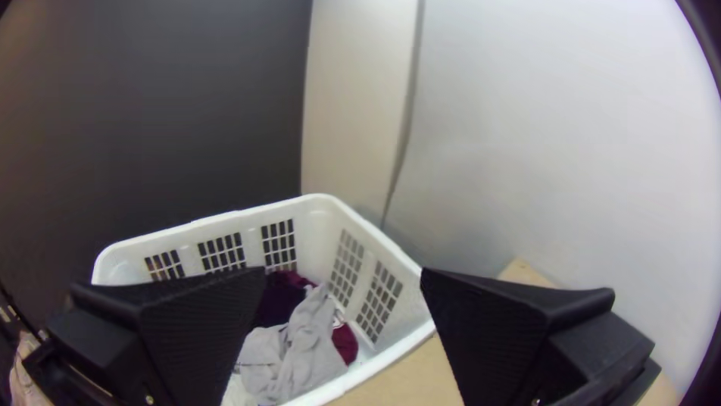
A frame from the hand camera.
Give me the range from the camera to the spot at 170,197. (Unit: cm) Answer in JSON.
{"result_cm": 83.1}
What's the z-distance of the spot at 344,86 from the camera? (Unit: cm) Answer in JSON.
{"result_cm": 82.8}
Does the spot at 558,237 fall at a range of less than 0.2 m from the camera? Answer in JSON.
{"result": false}
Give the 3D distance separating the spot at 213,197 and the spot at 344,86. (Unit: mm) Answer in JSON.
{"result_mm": 688}
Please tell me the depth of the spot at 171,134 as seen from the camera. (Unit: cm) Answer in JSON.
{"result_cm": 74.0}
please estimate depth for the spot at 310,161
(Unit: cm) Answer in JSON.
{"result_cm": 111.1}
